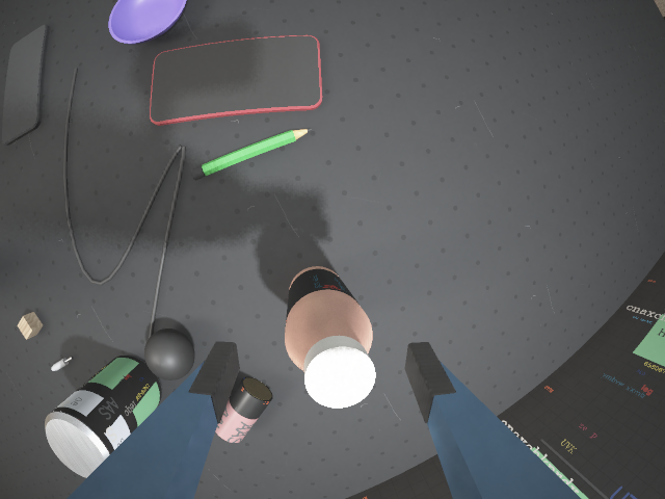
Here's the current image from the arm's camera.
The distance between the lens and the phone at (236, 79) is 248 millimetres.
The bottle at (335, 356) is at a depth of 126 millimetres.
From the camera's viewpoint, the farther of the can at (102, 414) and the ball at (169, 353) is the ball.
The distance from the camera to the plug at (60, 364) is 251 millimetres.
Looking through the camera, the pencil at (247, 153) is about 255 millimetres away.
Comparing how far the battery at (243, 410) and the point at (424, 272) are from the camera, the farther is the point at (424, 272).
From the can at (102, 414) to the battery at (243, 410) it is 122 millimetres.
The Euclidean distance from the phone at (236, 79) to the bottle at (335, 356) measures 244 millimetres.
